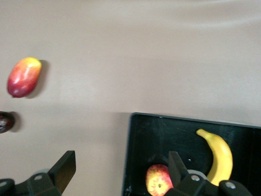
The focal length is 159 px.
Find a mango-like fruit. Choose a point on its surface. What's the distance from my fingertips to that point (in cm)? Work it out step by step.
Where the fingertips would meet: at (121, 159), depth ≈ 16.4 cm
Mango-like fruit: at (24, 77), depth ≈ 41.0 cm
Forward = object depth - fingertip depth = 41.0 - 16.4 = 24.6 cm
Right of the fingertips ≈ -27.1 cm
Down from the fingertips ≈ -12.1 cm
Distance = sqrt(forward^2 + right^2 + down^2) = sqrt(24.6^2 + (-27.1)^2 + (-12.1)^2) = 38.5 cm
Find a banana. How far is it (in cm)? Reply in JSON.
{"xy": [218, 156], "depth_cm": 37.2}
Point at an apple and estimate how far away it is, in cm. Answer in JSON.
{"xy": [158, 179], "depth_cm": 35.6}
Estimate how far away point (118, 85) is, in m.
0.433
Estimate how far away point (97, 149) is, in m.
0.441
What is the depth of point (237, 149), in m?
0.400
